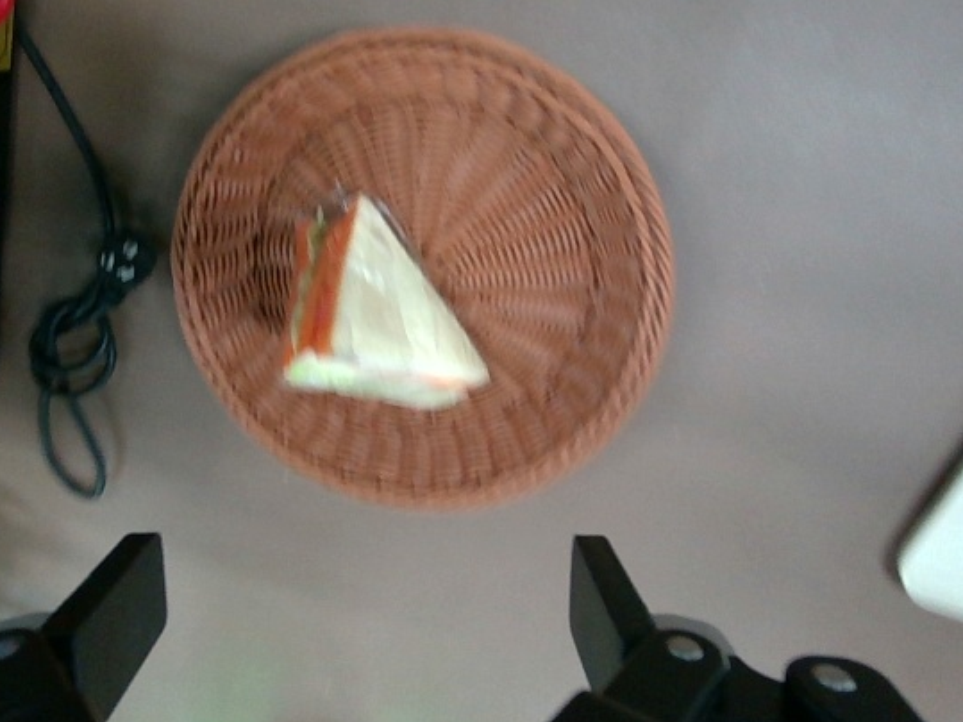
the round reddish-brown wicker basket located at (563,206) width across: 289mm
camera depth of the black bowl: black bowl not found
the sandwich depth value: 373mm
